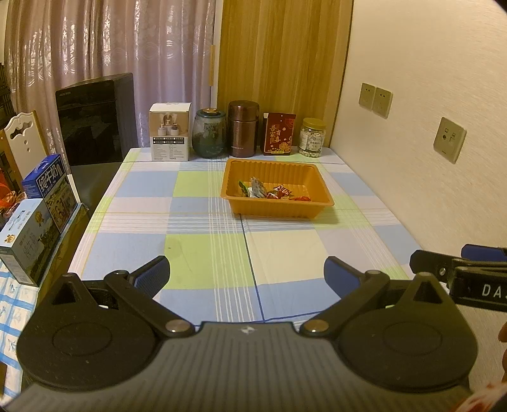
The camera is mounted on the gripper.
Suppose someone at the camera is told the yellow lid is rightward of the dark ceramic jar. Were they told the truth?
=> yes
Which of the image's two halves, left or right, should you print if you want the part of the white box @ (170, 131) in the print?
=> left
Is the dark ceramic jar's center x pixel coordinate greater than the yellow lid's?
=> no
